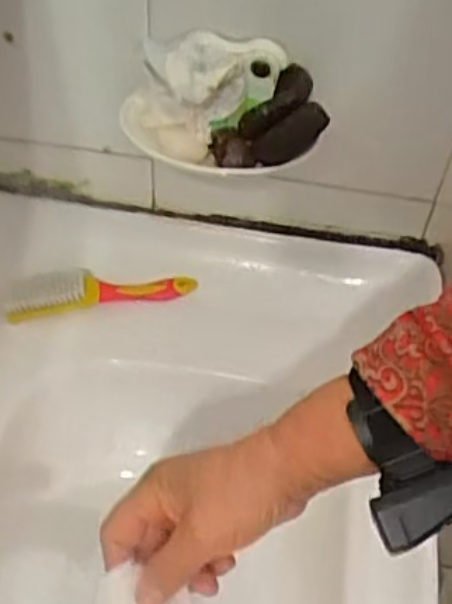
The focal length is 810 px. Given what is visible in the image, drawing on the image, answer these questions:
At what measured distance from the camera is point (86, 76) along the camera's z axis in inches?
25.92

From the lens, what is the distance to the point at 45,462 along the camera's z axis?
0.705 metres

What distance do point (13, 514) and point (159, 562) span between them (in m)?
0.296

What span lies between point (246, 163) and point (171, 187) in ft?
0.527

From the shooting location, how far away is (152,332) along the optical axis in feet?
2.370

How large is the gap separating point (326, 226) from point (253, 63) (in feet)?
0.623

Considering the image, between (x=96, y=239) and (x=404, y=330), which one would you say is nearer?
(x=404, y=330)

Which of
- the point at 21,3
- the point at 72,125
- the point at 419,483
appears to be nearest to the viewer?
the point at 419,483

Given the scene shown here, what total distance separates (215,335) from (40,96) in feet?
0.822

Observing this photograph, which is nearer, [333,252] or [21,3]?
[21,3]

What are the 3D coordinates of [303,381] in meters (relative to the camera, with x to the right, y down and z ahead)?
(0.070, 0.071, 0.716)

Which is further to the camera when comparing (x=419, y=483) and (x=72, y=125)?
(x=72, y=125)

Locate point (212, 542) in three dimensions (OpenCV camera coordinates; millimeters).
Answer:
(-7, 128, 423)

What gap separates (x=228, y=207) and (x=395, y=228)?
154mm

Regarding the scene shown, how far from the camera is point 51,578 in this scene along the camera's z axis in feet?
2.250

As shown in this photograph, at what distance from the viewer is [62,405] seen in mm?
701

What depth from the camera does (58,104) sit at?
682mm

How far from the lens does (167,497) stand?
17.50 inches

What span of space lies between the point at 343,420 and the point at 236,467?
2.48 inches

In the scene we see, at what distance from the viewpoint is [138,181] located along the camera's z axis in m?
0.737

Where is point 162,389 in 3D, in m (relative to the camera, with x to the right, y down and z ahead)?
(-0.057, 0.078, 0.713)

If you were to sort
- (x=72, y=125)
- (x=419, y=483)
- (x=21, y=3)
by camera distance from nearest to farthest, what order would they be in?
(x=419, y=483) < (x=21, y=3) < (x=72, y=125)

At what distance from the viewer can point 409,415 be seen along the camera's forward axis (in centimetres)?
40.5
